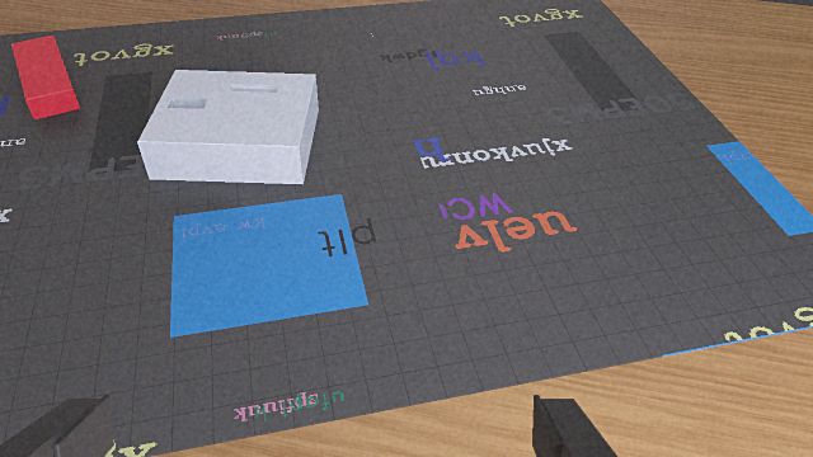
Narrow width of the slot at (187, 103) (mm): 10 millimeters
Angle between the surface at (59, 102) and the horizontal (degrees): 90°
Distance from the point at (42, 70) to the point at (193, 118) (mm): 133 millimeters
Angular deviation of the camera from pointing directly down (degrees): 46°
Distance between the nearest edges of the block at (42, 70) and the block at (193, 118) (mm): 64 millimeters
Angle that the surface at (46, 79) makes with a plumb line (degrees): 90°
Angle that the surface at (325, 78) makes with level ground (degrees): 0°
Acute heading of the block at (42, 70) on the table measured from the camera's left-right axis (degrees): 61°
